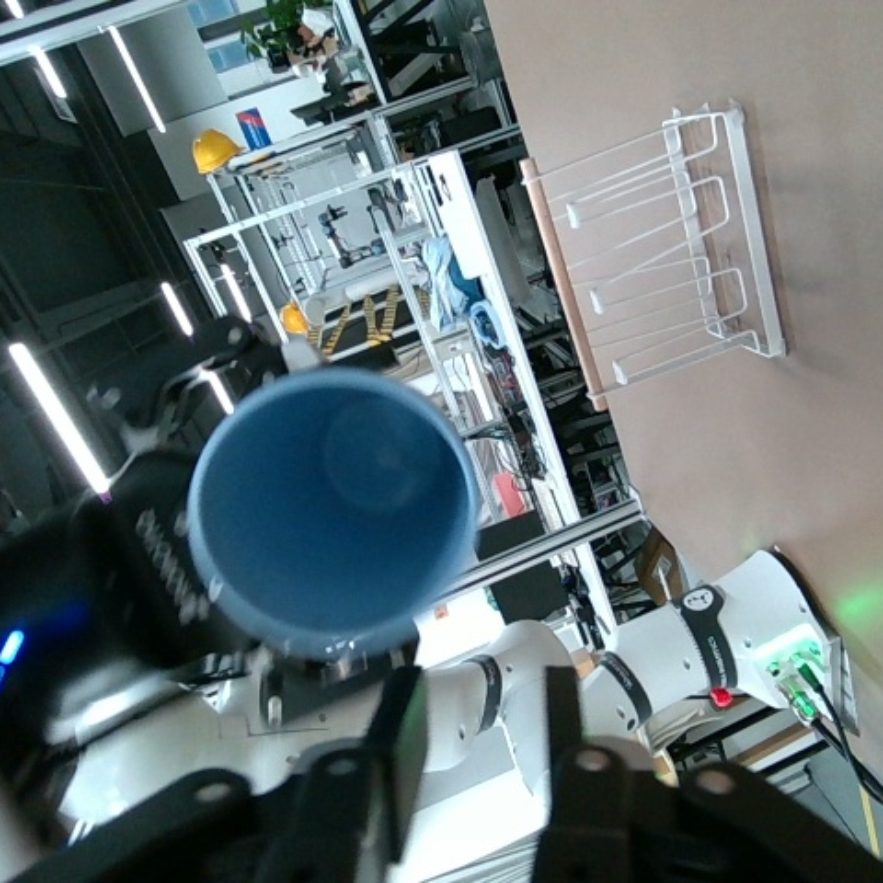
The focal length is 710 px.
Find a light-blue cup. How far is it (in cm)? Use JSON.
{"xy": [333, 495], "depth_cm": 22.6}
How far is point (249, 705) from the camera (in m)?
0.281
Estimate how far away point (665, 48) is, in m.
0.691
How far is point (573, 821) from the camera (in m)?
0.096
